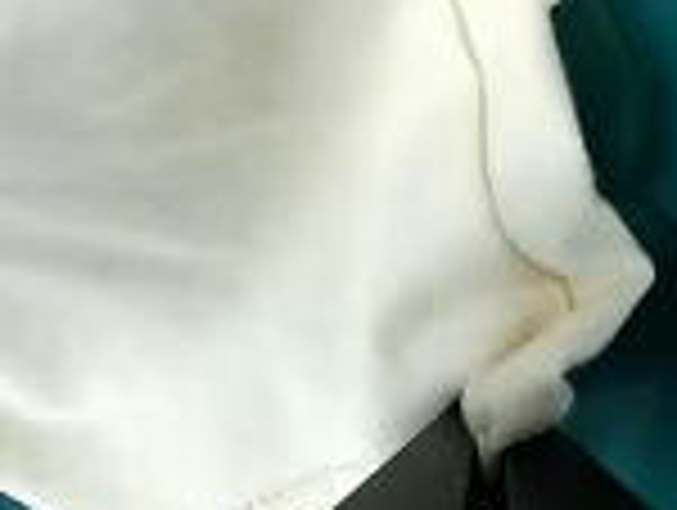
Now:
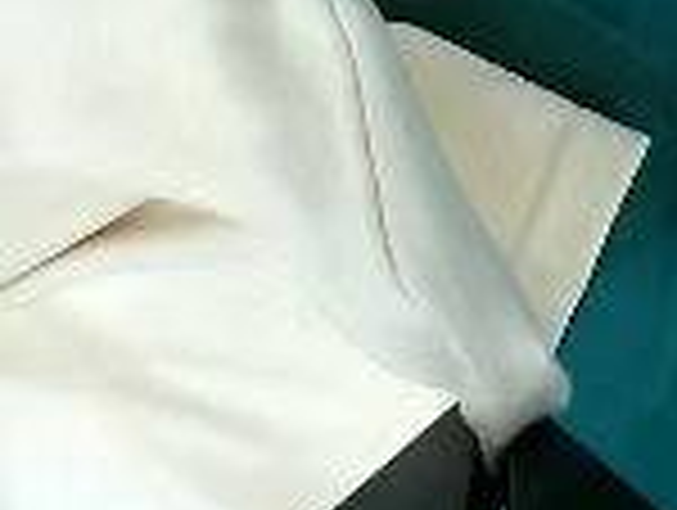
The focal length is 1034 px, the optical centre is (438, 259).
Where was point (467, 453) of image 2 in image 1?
on the gripper
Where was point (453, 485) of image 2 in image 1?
on the gripper
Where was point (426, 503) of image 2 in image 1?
on the gripper
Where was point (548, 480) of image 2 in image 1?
on the gripper
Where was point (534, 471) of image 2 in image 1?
on the gripper
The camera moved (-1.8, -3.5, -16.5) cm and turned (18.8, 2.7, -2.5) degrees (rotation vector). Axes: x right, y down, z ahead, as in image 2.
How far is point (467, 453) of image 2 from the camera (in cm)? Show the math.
Same point in image 1: it moves with the camera, so can't triangulate
Depth ≈ 13.9 cm
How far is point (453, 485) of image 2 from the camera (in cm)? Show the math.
Same point in image 1: it moves with the camera, so can't triangulate
Depth ≈ 12.9 cm
